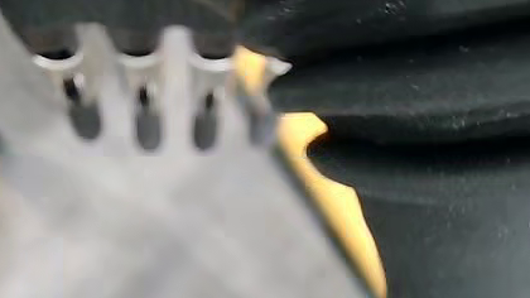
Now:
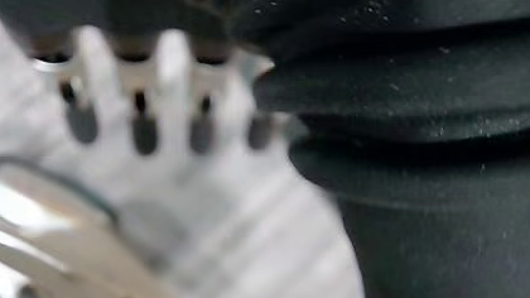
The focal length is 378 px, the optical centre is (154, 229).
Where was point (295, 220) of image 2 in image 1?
[309, 262]
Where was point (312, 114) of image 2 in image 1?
on the gripper
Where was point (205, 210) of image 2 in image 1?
[232, 261]
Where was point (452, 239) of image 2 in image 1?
on the gripper
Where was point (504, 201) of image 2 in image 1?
on the gripper
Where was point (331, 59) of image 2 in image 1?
on the gripper
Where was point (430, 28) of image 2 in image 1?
on the gripper
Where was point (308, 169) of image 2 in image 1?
on the gripper
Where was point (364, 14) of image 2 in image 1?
on the gripper
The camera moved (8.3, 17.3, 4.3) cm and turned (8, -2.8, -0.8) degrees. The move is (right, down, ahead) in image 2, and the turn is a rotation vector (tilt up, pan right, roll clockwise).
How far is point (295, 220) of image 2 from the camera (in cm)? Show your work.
Match in image 1: (309, 262)
Lens distortion: small
Corrected for the turn = (309, 262) rotated by (-8, 2.8, 0.8) degrees = (334, 320)
Parallax in y = 320 - 220 = 100 px
Pixels from centre = 320 - 229 = 91 px
Depth = (focal length * move down - pixels from centre * move ahead) / parallax = (378 * 17.3 - 91 * 4.3) / 100 = (6539.4 - 391.3) / 100 = 6148.1 / 100 = 61.5 cm
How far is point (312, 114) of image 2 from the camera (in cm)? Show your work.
Match in image 1: it moves with the camera, so can't triangulate
Depth by eye ~ 6.7 cm
